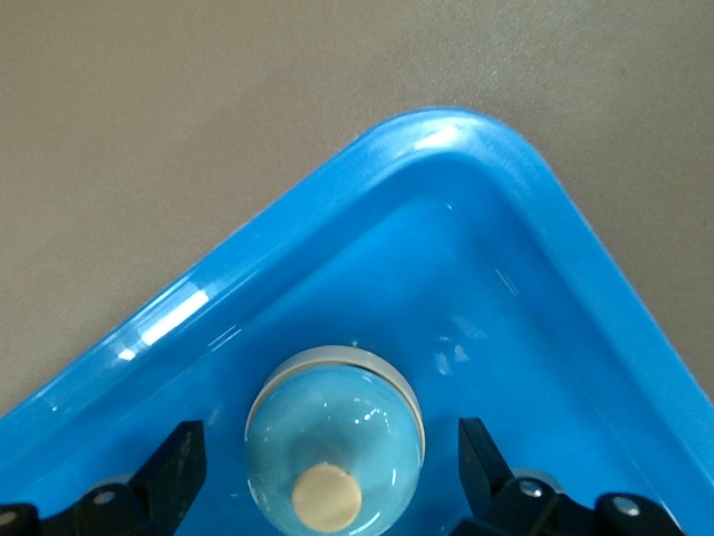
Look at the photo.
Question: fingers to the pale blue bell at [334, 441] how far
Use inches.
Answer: 1.4 in

